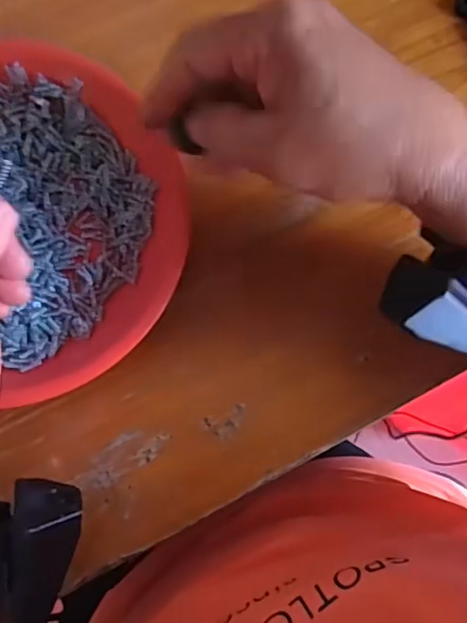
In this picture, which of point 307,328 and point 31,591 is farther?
point 307,328

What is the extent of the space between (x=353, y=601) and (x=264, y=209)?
22.3 cm

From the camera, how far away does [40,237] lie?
0.331 m

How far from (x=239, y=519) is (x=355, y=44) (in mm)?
265

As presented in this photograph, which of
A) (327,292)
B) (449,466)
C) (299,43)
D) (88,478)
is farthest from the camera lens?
(449,466)

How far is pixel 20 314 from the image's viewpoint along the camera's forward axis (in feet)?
1.042

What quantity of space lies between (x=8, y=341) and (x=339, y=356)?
179 mm

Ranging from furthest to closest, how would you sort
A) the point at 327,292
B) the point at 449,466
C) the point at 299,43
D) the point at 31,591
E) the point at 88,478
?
the point at 449,466 → the point at 327,292 → the point at 88,478 → the point at 31,591 → the point at 299,43

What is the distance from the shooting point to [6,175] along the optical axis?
13.21 inches

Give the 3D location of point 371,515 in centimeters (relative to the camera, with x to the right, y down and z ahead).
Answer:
(7.2, 10.7, 29.4)

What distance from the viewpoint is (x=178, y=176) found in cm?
32.6

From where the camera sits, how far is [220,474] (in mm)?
315

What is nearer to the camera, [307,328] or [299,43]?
[299,43]

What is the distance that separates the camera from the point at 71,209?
33.9 cm

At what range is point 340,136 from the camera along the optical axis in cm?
22.9

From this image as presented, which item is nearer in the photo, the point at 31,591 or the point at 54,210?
the point at 31,591

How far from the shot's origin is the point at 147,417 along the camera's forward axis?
32.2cm

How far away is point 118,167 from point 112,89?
0.133ft

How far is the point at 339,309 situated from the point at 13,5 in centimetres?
27.2

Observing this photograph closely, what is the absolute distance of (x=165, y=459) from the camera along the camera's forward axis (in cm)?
31.4

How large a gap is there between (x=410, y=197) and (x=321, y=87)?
0.180ft

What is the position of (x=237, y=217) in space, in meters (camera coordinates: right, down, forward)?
(0.003, -0.054, 0.354)

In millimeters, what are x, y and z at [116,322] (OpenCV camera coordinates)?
(-61, 7, 316)
